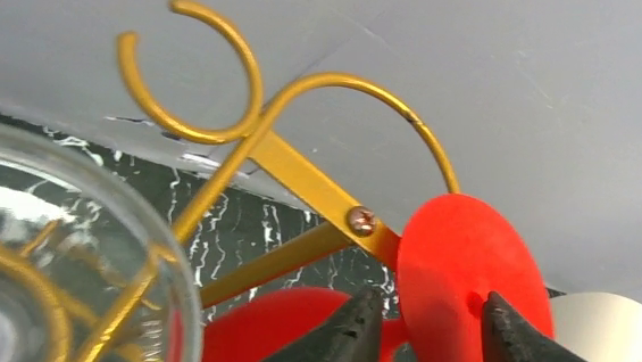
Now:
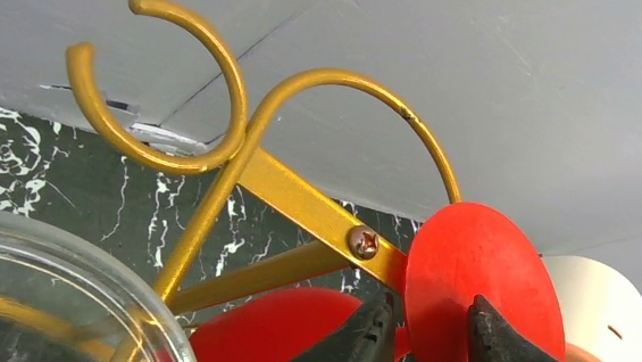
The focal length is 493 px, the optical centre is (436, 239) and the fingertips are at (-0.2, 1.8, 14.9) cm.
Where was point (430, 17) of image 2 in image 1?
[452, 52]
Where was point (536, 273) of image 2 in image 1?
[522, 260]
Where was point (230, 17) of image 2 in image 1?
[272, 52]
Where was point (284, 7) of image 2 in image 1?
[319, 44]
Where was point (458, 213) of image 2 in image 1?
[455, 204]
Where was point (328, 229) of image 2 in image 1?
[329, 206]
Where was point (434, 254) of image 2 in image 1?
[428, 239]
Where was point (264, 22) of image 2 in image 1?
[301, 58]
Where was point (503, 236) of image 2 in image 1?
[491, 226]
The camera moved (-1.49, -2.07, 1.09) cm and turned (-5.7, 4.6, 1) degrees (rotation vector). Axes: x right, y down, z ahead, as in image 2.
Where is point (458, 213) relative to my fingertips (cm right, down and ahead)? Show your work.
In image 1: (455, 204)
Lens distortion: small
Without the rotation = (455, 204) rotated by (5.7, -4.6, -1) degrees = (414, 154)
Disparity in y = 154 - 213 = -59 px
Pixels from centre = 154 - 239 = -85 px
Depth = (focal length * move down - pixels from centre * move ahead) / disparity = (493 * (-2.07) - (-85) * 1.09) / (-59) = (-1020.51 - (-92.65)) / (-59) = -927.86 / (-59) = 15.7 cm
Right of the camera = (x - centre x) * depth / focal length = (458 - 436) * 15.7 / 493 = 0.7 cm
Down from the camera = (y - centre y) * depth / focal length = (213 - 239) * 15.7 / 493 = -0.8 cm
Offset = (right, down, depth) - fingertips = (0.7, -0.8, 15.7) - (-0.2, 1.8, 14.9) = (0.9, -2.6, 0.8) cm
Between the fingers? no
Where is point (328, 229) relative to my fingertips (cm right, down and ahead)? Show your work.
In image 1: (329, 206)
Lens distortion: small
Without the rotation = (329, 206) rotated by (5.7, -4.6, -1) degrees = (284, 157)
Disparity in y = 157 - 229 = -72 px
Pixels from centre = 157 - 239 = -82 px
Depth = (focal length * move down - pixels from centre * move ahead) / disparity = (493 * (-2.07) - (-82) * 1.09) / (-72) = (-1020.51 - (-89.38)) / (-72) = -931.13 / (-72) = 12.9 cm
Right of the camera = (x - centre x) * depth / focal length = (328 - 436) * 12.9 / 493 = -2.8 cm
Down from the camera = (y - centre y) * depth / focal length = (229 - 239) * 12.9 / 493 = -0.3 cm
Offset = (right, down, depth) - fingertips = (-2.8, -0.3, 12.9) - (-0.2, 1.8, 14.9) = (-2.6, -2.1, -2.0) cm
Between the fingers? no
